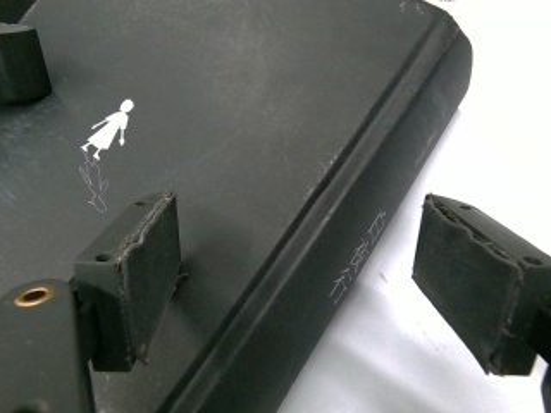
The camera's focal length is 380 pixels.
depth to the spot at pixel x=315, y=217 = 0.115 meters
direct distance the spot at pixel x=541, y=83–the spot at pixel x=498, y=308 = 0.133 meters
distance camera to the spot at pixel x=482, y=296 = 0.074 meters
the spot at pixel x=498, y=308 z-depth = 0.070 meters
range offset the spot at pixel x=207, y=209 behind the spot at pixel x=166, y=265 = 0.028 meters
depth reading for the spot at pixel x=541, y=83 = 0.158 meters
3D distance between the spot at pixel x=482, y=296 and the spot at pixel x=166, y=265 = 0.067 meters
